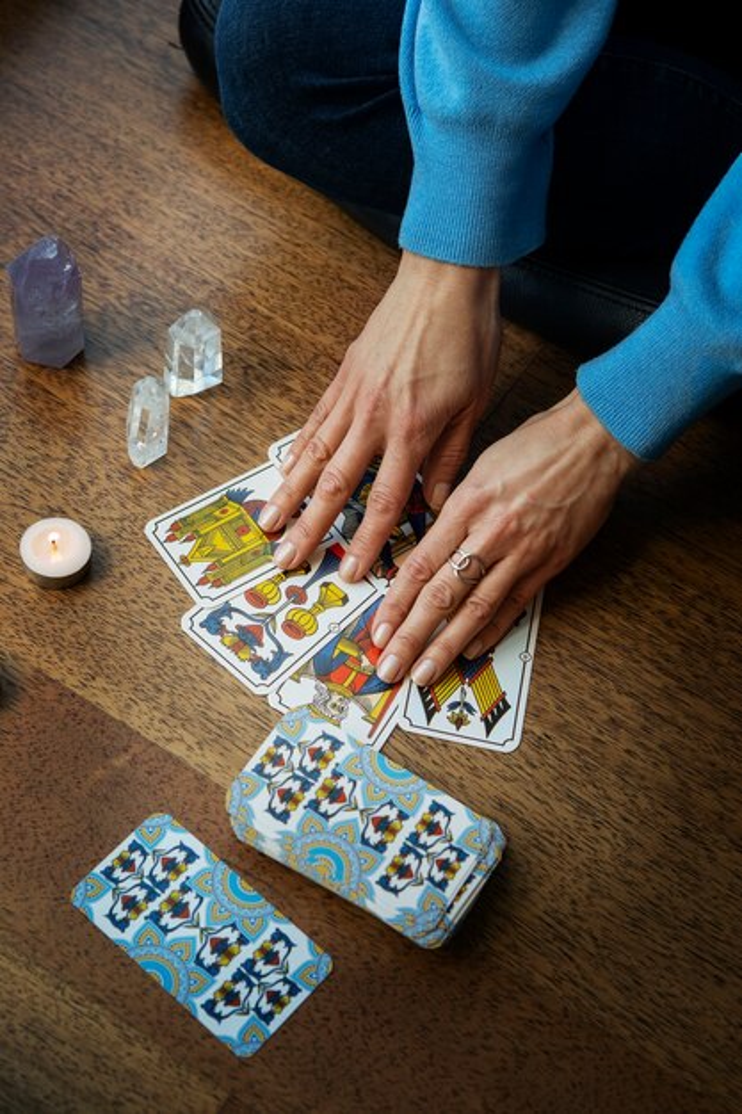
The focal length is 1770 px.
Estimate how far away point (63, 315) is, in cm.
98.4
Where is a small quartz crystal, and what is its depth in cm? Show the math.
Pixel: (148, 420)
Opposite edges: (143, 467), (152, 376)
Apparent size = √((152 - 143)² + (467 - 376)²) = 91 px
Physical size ≈ 4.9 cm
Depth = focal length × physical size / apparent size = 1770 × 4.9 / 91 = 95.3 cm
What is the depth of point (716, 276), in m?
0.849
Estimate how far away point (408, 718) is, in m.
0.908
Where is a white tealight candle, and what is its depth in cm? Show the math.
Pixel: (56, 552)
Opposite edges: (25, 531), (86, 572)
Apparent size = √((86 - 25)² + (572 - 531)²) = 73 px
Physical size ≈ 3.8 cm
Depth = focal length × physical size / apparent size = 1770 × 3.8 / 73 = 92.1 cm
